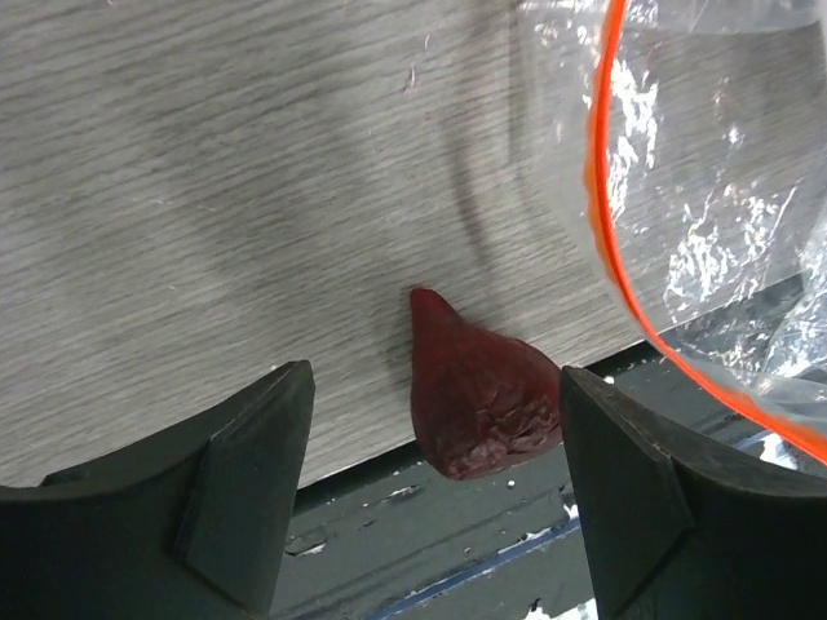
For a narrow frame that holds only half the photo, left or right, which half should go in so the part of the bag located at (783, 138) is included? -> Right.
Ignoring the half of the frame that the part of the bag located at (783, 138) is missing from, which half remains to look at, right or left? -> Right.
